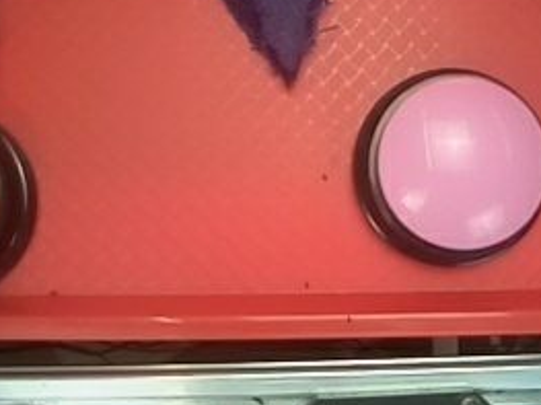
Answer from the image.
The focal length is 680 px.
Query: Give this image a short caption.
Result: Pink dome button on a red tray
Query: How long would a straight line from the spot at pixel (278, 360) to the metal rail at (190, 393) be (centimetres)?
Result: 4.0 cm
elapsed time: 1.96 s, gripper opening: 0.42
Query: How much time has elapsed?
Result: 1.96 s
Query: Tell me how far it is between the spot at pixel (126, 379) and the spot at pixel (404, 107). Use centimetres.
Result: 16.4 cm
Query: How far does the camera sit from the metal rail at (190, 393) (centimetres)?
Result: 29.2 cm
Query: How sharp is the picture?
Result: It is rather soft and low in detail, though the main shapes are still clear.
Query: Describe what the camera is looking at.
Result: A red surface with a faint crosshatch texture holds a round, glossy pink dome in a dark rim on the right, and part of another dark round object shows at the left edge. A pointed piece of dark purple, fuzzy-edged material comes in from the top. Below the red surface's raised edge is a dark gap and a pale metallic strip.
